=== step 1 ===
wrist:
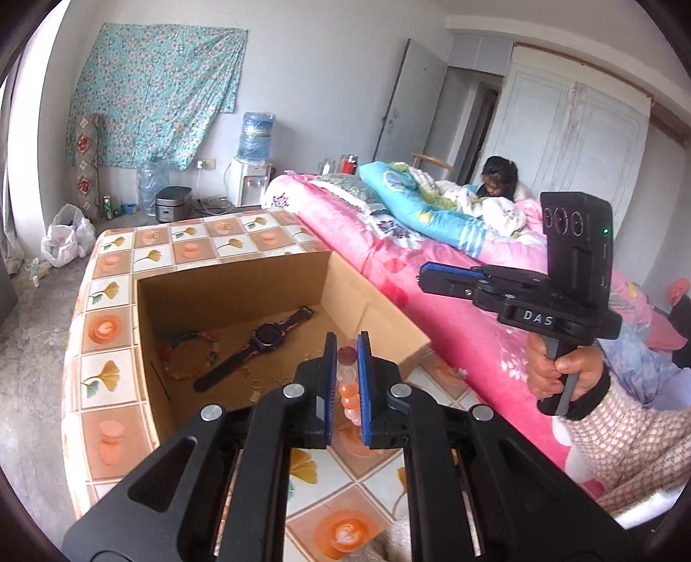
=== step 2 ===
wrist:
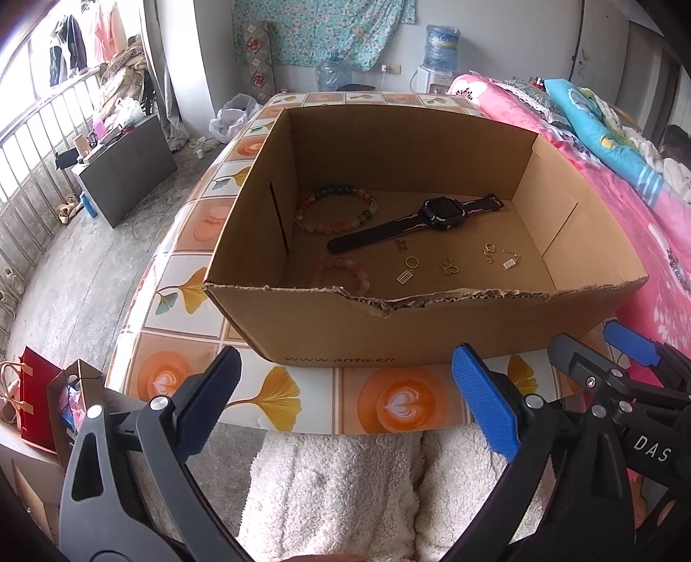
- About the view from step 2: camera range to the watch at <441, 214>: 27 cm.
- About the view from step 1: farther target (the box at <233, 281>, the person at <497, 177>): The person.
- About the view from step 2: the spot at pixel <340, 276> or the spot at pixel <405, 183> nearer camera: The spot at pixel <340, 276>.
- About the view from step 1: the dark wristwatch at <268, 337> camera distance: 36 cm.
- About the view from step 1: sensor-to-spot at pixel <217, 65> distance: 129 cm.
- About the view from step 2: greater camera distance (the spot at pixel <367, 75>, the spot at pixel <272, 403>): The spot at pixel <367, 75>.
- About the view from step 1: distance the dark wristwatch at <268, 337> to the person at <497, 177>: 138 cm.
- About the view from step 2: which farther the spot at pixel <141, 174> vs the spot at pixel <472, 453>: The spot at pixel <141, 174>.
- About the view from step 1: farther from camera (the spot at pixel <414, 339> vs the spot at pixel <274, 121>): The spot at pixel <274, 121>.
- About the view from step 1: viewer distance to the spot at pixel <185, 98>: 131 cm.
